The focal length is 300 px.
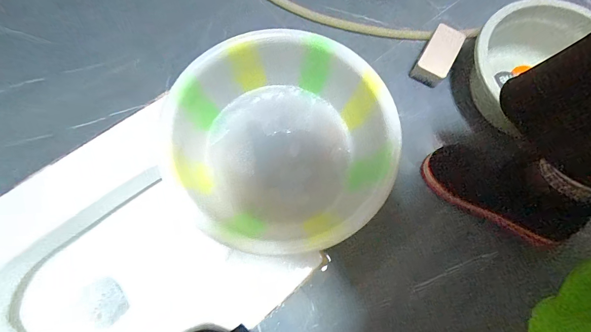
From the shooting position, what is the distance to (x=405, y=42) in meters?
0.646

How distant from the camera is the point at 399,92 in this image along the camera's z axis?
59.4cm

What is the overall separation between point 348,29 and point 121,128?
0.497 m

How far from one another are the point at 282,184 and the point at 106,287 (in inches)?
17.55

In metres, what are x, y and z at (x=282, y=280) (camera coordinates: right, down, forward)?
(-0.022, 0.189, 0.495)

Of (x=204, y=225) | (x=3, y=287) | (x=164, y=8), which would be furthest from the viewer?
(x=164, y=8)

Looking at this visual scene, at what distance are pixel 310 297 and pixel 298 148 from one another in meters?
0.259

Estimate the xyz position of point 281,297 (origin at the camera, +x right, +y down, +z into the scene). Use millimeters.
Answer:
(-24, 216, 490)

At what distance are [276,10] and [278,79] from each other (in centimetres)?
19.0

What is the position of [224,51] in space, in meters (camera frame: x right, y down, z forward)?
(-0.116, -0.186, 0.486)

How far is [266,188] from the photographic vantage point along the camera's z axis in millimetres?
533

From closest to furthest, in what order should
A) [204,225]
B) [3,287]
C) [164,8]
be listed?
[204,225] < [3,287] < [164,8]

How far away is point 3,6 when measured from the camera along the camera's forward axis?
0.633m

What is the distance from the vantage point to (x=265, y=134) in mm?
553

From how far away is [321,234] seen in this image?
0.416 meters

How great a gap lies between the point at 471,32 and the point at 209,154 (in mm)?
575

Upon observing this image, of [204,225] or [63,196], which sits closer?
[204,225]

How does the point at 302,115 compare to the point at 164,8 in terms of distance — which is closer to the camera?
the point at 302,115

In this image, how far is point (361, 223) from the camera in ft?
1.355

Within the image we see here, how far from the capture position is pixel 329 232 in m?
0.416

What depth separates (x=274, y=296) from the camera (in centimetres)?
48.9

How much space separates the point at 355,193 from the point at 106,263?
559 mm

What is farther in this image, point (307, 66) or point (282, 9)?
point (282, 9)
